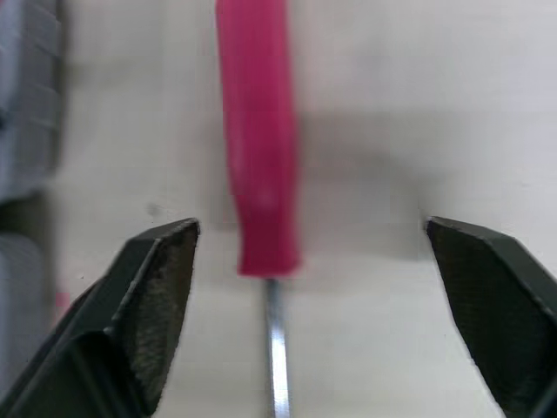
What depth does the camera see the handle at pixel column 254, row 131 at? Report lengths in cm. 9.1 cm
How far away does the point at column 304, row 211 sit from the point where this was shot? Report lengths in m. 0.108 m
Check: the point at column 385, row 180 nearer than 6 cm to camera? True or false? false
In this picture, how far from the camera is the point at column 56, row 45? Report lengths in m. 0.115 m
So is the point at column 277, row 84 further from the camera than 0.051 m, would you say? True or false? true
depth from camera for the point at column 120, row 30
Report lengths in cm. 11.5 cm
